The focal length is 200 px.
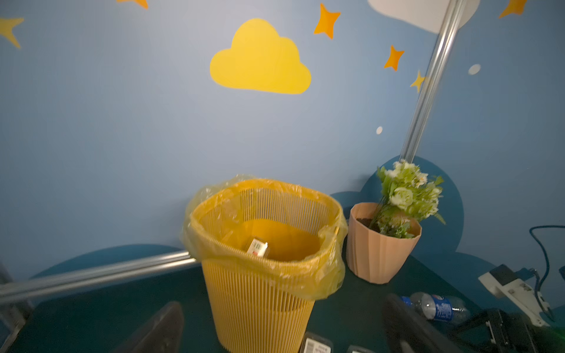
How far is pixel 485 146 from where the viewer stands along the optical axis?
0.551m

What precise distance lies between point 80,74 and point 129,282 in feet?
1.577

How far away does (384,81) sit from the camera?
1.975ft

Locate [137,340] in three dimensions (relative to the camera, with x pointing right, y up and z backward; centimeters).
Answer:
(-5.0, -4.8, -7.0)

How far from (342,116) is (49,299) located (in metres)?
0.896

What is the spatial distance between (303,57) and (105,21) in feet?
1.246

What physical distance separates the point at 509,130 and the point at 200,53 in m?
0.763

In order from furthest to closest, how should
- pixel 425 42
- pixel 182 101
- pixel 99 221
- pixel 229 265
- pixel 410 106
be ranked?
1. pixel 410 106
2. pixel 425 42
3. pixel 99 221
4. pixel 182 101
5. pixel 229 265

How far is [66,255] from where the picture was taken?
450mm

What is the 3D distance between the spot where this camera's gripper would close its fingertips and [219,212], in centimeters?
32.3

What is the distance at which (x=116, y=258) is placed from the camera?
49.7cm

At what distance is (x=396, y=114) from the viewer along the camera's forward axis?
676mm

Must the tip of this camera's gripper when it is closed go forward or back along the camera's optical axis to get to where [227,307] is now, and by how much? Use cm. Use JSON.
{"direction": "forward", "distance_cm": 23.4}

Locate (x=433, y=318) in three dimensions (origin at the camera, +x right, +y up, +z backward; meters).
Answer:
(0.389, -0.290, -0.496)

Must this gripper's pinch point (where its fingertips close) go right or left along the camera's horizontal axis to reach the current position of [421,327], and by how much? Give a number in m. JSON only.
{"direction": "right", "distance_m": 0.052}

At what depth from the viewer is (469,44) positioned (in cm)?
56.6

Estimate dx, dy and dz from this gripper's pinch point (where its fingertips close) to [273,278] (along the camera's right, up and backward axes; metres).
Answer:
(-0.005, -0.051, -0.163)

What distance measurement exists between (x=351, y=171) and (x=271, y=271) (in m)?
0.545

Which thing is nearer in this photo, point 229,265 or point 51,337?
point 229,265

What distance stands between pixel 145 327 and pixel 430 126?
86.9cm

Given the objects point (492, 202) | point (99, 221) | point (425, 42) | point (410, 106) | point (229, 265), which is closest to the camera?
point (229, 265)

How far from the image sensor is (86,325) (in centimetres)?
45.0

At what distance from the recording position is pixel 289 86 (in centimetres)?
49.5

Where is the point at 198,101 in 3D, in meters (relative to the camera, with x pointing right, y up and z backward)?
(-0.174, 0.186, -0.430)

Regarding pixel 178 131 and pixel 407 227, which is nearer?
pixel 178 131

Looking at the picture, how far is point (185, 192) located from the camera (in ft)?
1.642

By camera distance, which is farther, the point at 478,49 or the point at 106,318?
the point at 478,49
